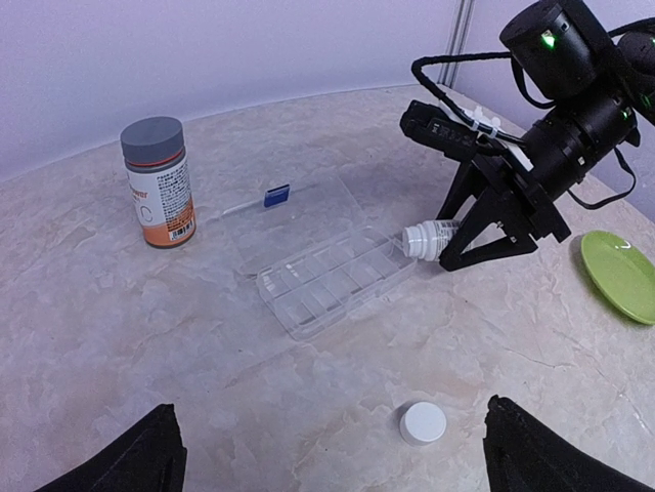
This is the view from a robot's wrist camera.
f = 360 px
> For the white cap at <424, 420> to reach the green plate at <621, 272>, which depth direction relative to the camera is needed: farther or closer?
farther
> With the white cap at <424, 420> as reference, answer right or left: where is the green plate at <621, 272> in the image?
right
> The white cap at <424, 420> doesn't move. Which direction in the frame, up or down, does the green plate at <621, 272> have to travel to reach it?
down
